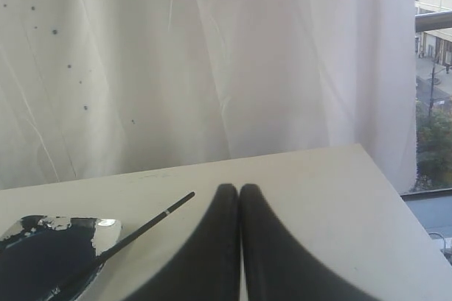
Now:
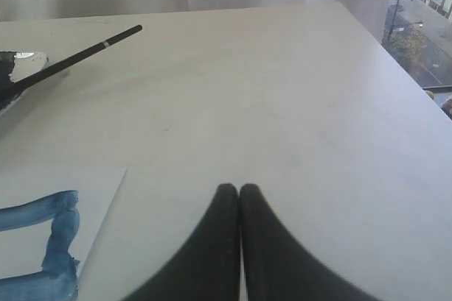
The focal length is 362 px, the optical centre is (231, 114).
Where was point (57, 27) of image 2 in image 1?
[125, 184]
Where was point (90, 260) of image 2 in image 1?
out of view
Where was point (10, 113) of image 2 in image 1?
[95, 282]
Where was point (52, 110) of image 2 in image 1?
[127, 277]
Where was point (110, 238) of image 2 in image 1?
out of view
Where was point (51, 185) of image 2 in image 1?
out of view
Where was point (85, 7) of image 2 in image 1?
[144, 159]
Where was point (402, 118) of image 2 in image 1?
[421, 279]
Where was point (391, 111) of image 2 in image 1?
[410, 271]
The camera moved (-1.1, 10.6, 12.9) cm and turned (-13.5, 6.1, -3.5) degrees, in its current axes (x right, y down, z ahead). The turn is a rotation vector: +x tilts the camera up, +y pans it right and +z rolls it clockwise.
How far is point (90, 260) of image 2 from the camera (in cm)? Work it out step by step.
Match in image 1: out of view, so can't triangulate
Depth ≈ 27.7 cm
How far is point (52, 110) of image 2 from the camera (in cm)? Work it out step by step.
Match in image 1: (127, 277)
Lens distortion: small
Without the rotation = (127, 277) rotated by (13.5, -6.1, 3.5) degrees = (86, 179)
Parallax in y = 179 − 110 = 69 px
Pixels from centre = 179 − 114 = 65 px
Depth = (focal length × move down − pixels from centre × move ahead) ÷ parallax = (362 × 10.6 − 65 × 12.9) ÷ 69 = (3837.2 − 838.5) ÷ 69 = 2998.7 ÷ 69 = 43.5 cm
